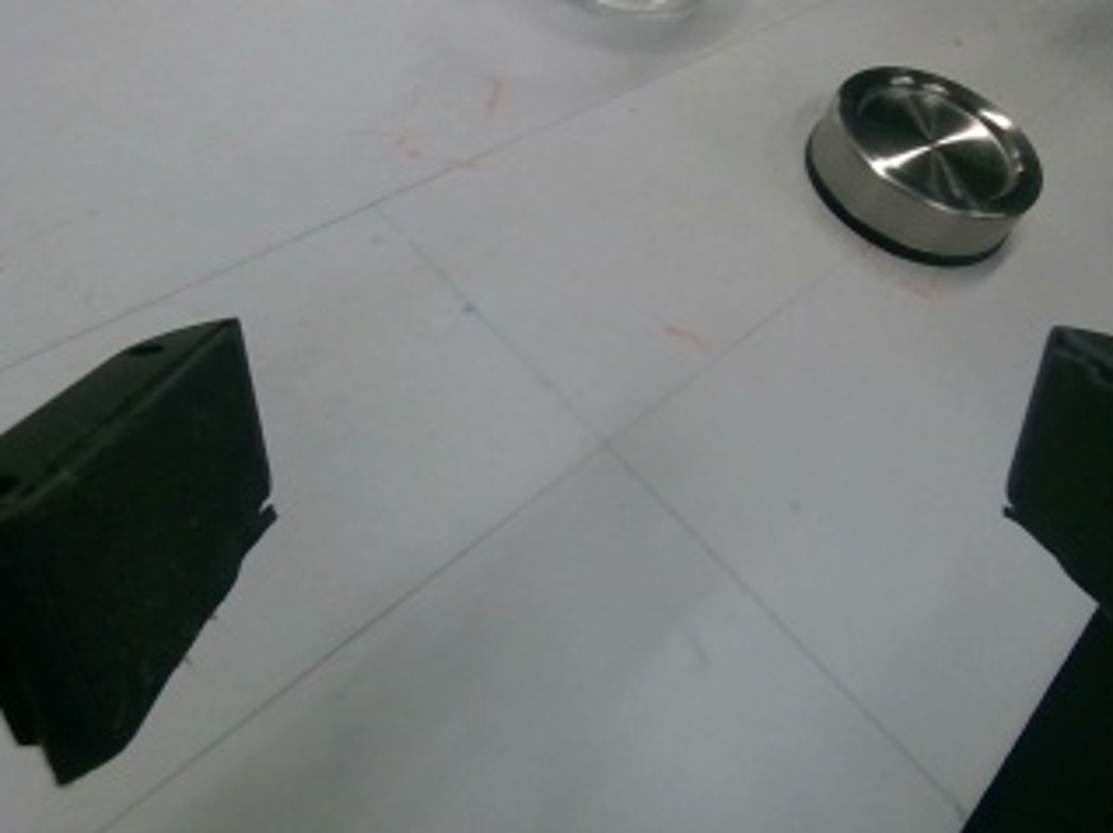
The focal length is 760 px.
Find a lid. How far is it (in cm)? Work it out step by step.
Pixel: (922, 162)
Edges: (831, 105), (1012, 225)
Size in pixels = √((1012 − 831)² + (225 − 105)²) = 217 px
Actual size ≈ 6.6 cm
Depth = focal length × actual size / size in pixels = 760 × 6.6 / 217 = 23.1 cm
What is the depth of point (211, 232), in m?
0.19
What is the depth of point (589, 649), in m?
0.15
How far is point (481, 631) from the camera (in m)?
0.15
